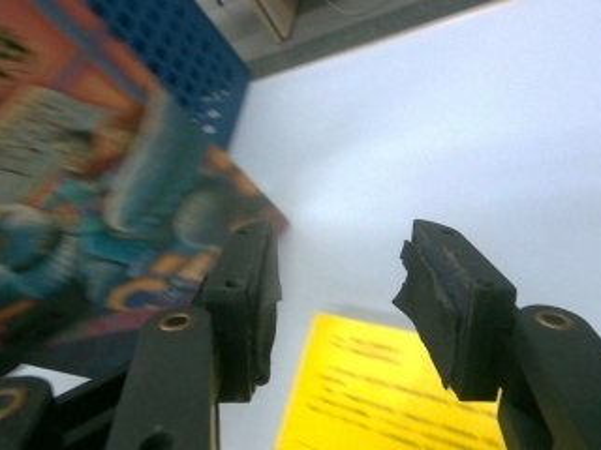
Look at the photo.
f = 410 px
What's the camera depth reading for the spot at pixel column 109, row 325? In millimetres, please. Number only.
259
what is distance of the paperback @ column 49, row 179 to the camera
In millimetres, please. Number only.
195
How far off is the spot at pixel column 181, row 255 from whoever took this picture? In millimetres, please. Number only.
263
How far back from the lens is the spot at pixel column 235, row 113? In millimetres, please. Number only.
425
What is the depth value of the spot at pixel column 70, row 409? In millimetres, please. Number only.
62
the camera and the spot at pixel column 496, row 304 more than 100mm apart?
no
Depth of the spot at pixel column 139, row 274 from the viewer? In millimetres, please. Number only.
253
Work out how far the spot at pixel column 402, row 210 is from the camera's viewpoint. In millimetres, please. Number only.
276
